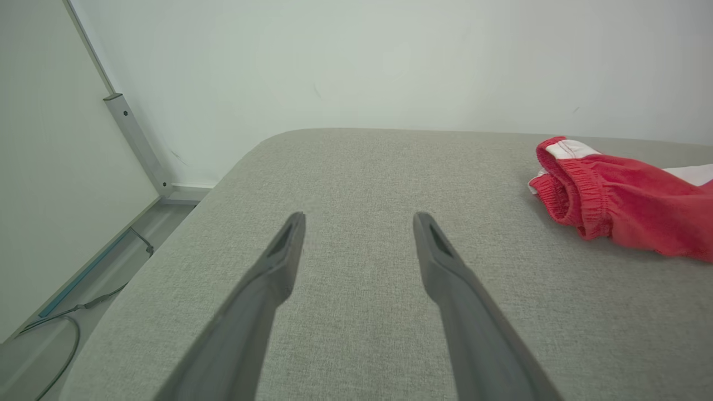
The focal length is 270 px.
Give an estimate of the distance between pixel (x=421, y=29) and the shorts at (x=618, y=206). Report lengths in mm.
452 mm

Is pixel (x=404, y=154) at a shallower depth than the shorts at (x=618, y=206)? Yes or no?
no

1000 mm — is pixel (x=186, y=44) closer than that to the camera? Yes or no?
yes

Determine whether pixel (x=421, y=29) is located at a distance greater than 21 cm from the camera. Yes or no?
yes

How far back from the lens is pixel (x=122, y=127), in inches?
25 in

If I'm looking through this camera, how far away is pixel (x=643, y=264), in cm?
22 cm

